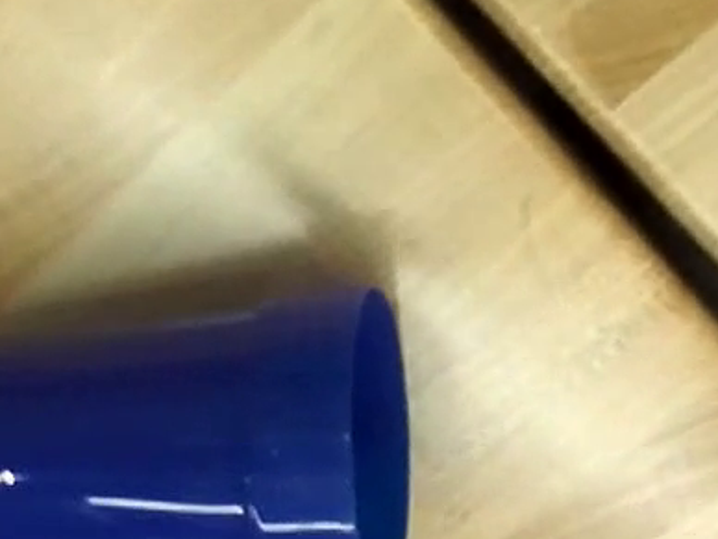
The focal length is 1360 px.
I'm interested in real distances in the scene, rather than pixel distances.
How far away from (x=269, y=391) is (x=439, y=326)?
0.251ft

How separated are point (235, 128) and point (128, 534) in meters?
0.123

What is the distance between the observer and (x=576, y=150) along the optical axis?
407 mm

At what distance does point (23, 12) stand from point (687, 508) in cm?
24.3

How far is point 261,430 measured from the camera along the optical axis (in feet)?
1.133

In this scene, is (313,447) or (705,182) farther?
(705,182)

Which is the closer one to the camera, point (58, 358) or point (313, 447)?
point (313, 447)

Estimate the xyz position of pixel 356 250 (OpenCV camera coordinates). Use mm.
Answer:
(-2, -5, 407)

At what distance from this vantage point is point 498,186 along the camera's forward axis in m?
0.399

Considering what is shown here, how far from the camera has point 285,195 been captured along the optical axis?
405 millimetres

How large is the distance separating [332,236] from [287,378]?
6.8 cm

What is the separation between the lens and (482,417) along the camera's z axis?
0.414 metres

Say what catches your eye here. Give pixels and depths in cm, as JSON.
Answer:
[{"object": "dark blue cup", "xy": [123, 456], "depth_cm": 35.7}]

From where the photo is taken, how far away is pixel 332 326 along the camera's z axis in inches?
14.23

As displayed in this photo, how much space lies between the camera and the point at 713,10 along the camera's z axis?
1.258 feet

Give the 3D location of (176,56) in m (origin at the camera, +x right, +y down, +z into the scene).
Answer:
(-0.053, -0.062, 0.398)

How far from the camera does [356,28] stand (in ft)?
1.285
